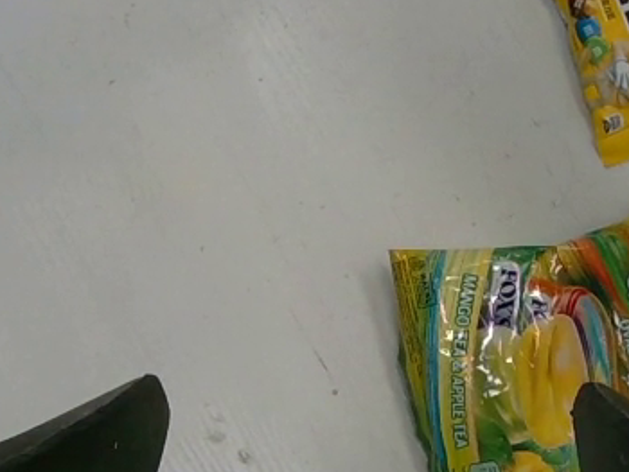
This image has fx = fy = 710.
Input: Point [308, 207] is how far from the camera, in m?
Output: 0.331 m
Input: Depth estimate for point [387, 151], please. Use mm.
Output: 334 mm
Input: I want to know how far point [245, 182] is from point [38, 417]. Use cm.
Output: 14.0 cm
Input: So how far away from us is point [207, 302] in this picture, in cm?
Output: 32.5 cm
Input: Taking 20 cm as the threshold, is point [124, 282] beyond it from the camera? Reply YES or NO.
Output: YES
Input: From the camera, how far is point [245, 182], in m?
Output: 0.339 m
